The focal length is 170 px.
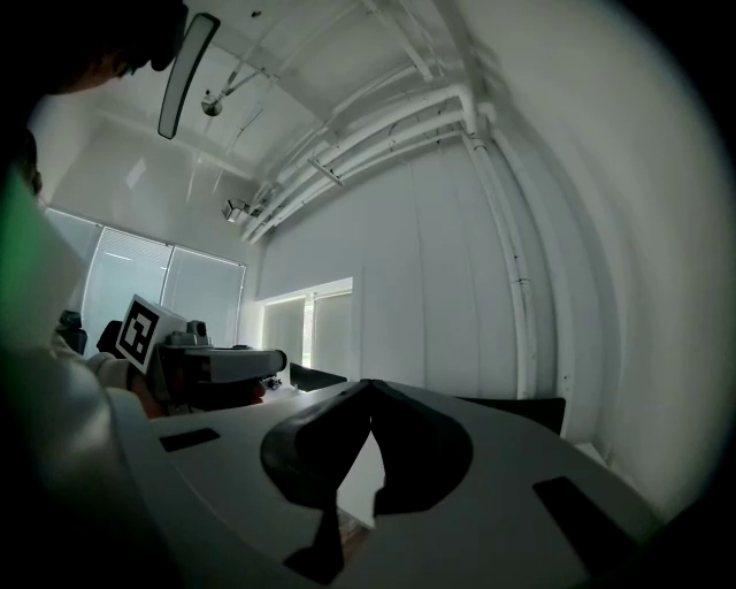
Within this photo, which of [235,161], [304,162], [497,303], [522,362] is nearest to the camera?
[522,362]

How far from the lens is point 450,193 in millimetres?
1018

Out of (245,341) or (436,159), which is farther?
(245,341)

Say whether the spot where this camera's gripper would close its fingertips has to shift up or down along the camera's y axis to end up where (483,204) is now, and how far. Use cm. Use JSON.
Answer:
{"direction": "up", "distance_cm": 61.4}

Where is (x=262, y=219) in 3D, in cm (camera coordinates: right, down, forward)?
(-155.2, -111.7, 216.9)

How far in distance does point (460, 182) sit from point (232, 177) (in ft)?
12.927

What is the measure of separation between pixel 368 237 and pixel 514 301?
3.674ft

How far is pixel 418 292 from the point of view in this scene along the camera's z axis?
1062mm

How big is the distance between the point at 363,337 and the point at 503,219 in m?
1.153

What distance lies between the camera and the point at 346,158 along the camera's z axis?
1.371 m

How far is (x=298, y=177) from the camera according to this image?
1.563 m

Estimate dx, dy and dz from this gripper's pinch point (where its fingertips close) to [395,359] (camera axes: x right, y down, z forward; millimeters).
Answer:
(171, 358, 969)

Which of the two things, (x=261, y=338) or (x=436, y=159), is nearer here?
(x=436, y=159)

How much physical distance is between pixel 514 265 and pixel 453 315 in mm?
410

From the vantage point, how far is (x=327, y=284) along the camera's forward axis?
164.3 centimetres

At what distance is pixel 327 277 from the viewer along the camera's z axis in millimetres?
1628

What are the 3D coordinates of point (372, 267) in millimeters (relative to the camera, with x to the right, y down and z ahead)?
(18, -219, 1316)

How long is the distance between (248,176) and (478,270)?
3880mm

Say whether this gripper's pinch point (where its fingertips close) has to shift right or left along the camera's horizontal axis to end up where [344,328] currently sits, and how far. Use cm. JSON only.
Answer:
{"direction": "left", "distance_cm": 22.8}

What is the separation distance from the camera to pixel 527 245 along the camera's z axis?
2.335ft

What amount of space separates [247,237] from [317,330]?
250.6cm

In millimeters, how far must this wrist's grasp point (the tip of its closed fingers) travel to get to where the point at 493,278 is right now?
977

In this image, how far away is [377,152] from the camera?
1219 mm

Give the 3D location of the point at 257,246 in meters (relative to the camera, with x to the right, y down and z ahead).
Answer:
(-2.213, -0.968, 2.996)

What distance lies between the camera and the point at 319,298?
6.287 feet

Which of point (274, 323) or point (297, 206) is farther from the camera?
point (274, 323)

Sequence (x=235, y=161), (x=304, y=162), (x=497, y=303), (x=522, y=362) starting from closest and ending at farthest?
1. (x=522, y=362)
2. (x=497, y=303)
3. (x=304, y=162)
4. (x=235, y=161)
